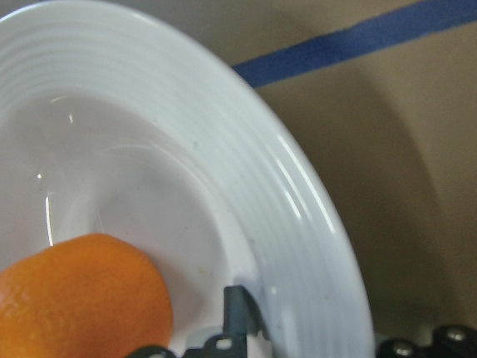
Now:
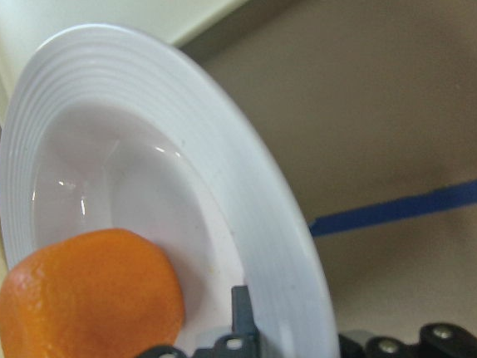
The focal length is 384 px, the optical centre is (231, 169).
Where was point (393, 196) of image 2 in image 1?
[305, 38]
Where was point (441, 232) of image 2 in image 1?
[366, 91]
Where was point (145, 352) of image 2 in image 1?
on the gripper
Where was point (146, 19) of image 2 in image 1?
out of view
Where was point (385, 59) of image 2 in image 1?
out of view
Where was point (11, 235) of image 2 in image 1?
out of view
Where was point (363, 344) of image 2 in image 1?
on the gripper
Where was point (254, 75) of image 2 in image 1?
out of view
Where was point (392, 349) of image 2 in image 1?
on the gripper
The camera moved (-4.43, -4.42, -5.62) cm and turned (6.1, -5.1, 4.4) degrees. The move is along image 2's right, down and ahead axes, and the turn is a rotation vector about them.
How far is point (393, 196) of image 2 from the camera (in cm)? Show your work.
Same point in image 1: (305, 38)
Lens distortion: small
With the camera's turn undone = (305, 38) rotated by (-6.1, 5.1, -4.4) degrees = (330, 74)
Parallax in y = 74 - 196 = -122 px
Pixels from centre = 74 - 169 = -95 px
Depth = (focal length * move down - pixels from centre * move ahead) / parallax = (384 * (-4.42) - (-95) * (-5.62)) / (-122) = (-1697.28 - 533.9) / (-122) = -2231.18 / (-122) = 18.3 cm
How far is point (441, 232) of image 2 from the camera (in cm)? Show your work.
Same point in image 1: (366, 91)
Lens distortion: small
With the camera's turn undone = (366, 91) rotated by (-6.1, 5.1, -4.4) degrees = (398, 119)
Parallax in y = 119 - 232 = -113 px
Pixels from centre = 119 - 169 = -50 px
Depth = (focal length * move down - pixels from centre * move ahead) / parallax = (384 * (-4.42) - (-50) * (-5.62)) / (-113) = (-1697.28 - 281) / (-113) = -1978.28 / (-113) = 17.5 cm
